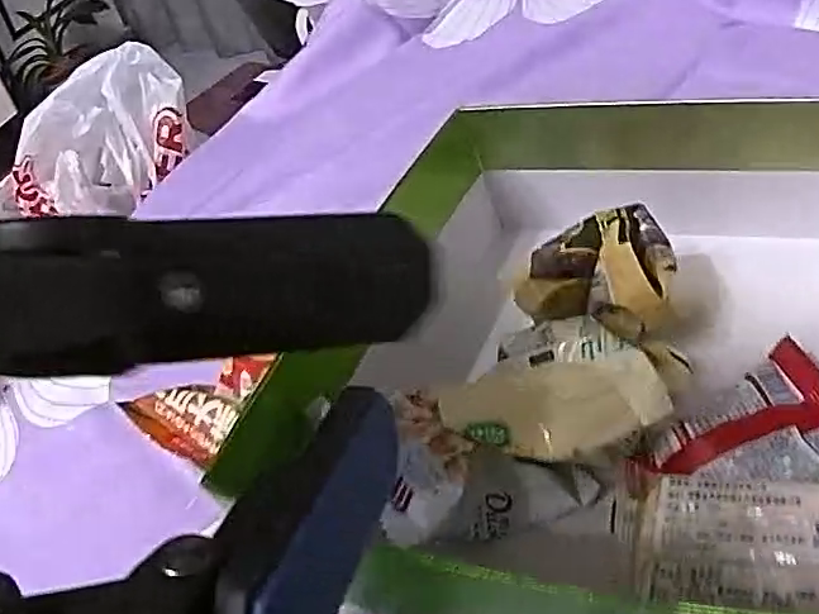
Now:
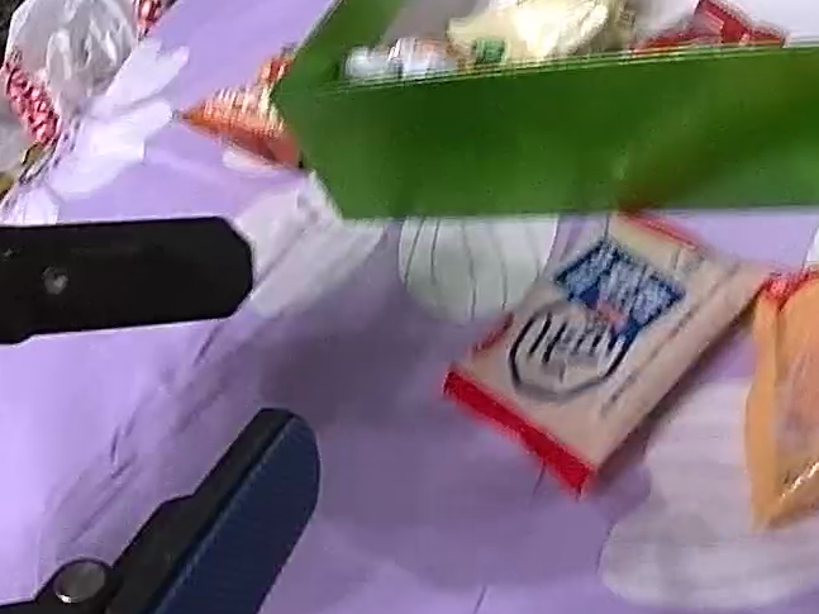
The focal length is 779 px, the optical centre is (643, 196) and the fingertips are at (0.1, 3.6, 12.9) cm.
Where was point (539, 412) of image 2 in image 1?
out of view
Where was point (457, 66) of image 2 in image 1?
[446, 465]
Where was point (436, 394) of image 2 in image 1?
out of view
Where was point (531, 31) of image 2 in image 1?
[547, 411]
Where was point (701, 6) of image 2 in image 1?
[776, 361]
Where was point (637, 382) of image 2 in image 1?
out of view
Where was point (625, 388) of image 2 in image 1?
out of view
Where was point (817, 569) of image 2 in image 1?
out of view
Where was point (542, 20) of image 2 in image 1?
[564, 397]
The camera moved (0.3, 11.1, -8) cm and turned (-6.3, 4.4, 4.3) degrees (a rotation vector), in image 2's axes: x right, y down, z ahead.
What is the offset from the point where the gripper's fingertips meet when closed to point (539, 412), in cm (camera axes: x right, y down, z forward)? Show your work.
In image 1: out of view, so can't triangulate
Estimated depth ≈ 21.5 cm
Right of the camera ≈ -3.0 cm
Down from the camera ≈ 6.2 cm
Offset = (right, down, depth) − fingertips = (-3.0, 6.2, 21.5) − (0.1, 3.6, 12.9) = (-3.1, 2.6, 8.6) cm
Would the fingertips close on that exact spot? no
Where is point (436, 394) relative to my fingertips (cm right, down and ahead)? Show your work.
In image 1: out of view, so can't triangulate
Estimated depth ≈ 24.3 cm
Right of the camera ≈ -6.8 cm
Down from the camera ≈ 6.5 cm
Offset = (right, down, depth) − fingertips = (-6.8, 6.5, 24.3) − (0.1, 3.6, 12.9) = (-6.9, 2.9, 11.4) cm
Would the fingertips close on that exact spot? no
